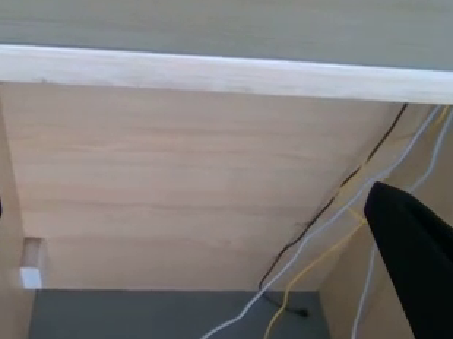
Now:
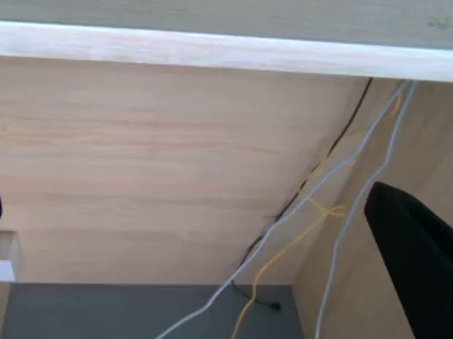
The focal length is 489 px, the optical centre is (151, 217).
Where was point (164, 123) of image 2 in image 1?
[199, 130]
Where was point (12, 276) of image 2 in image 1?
[39, 283]
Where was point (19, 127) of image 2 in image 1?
[52, 135]
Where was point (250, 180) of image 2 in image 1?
[284, 187]
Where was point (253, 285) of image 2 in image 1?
[285, 292]
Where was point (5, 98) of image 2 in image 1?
[38, 106]
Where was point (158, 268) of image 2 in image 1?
[185, 274]
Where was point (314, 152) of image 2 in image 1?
[351, 159]
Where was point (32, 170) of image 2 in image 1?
[63, 177]
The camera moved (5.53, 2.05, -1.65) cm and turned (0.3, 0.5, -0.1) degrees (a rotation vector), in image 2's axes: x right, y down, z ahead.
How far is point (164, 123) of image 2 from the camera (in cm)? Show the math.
Same point in image 1: (199, 130)
Lens distortion: small
Corrected for the turn = (199, 130) rotated by (-0.3, -0.5, 0.1) degrees = (195, 133)
Shift in x = 195 - 164 = 31 px
Pixels from centre = 195 - 151 = 44 px
Depth = (focal length * move right - pixels from centre * move ahead) / shift = (489 * 5.53 - 44 * (-1.65)) / 31 = (2704.17 - (-72.6)) / 31 = 2776.77 / 31 = 89.6 cm
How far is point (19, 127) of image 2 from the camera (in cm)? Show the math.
Same point in image 1: (52, 135)
Lens distortion: small
Corrected for the turn = (52, 135) rotated by (-0.3, -0.5, 0.1) degrees = (48, 137)
Shift in x = 48 - 19 = 29 px
Pixels from centre = 48 - 151 = -103 px
Depth = (focal length * move right - pixels from centre * move ahead) / shift = (489 * 5.53 - (-103) * (-1.65)) / 29 = (2704.17 - 169.95) / 29 = 2534.22 / 29 = 87.4 cm
